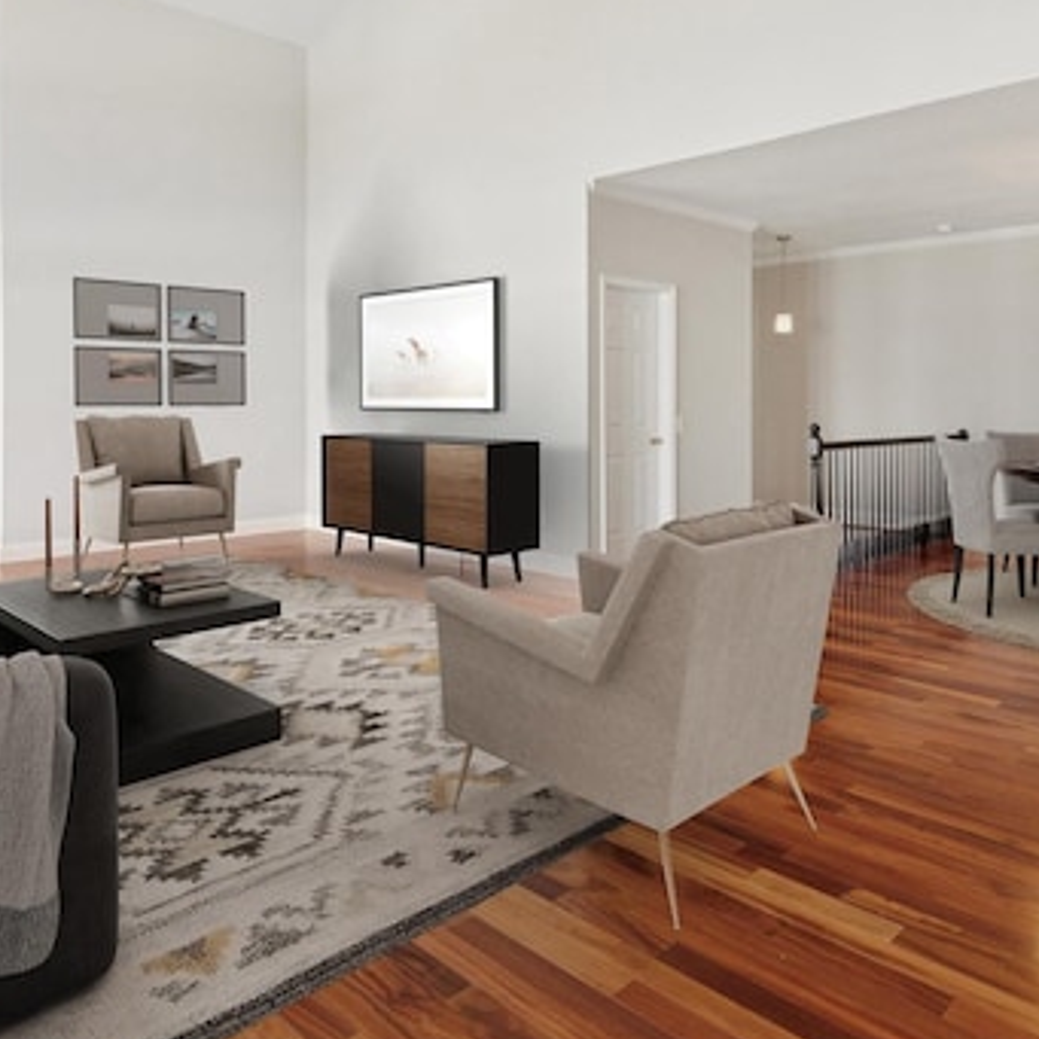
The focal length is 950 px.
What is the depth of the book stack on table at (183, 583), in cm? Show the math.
Edge pixels: (133, 589), (230, 575)
Physical span ≈ 34.5 cm
Span in the image = √((230 − 133)² + (589 − 575)²) = 98 px
Distance from the camera = focal length × physical span / span in the image = 950 × 34.5 / 98 = 334.4 cm
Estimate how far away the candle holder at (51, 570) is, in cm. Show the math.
Edge pixels: (51, 497), (60, 595)
Physical span ≈ 36.6 cm
Span in the image = √((60 − 51)² + (595 − 497)²) = 98 px
Distance from the camera = focal length × physical span / span in the image = 950 × 36.6 / 98 = 354.8 cm
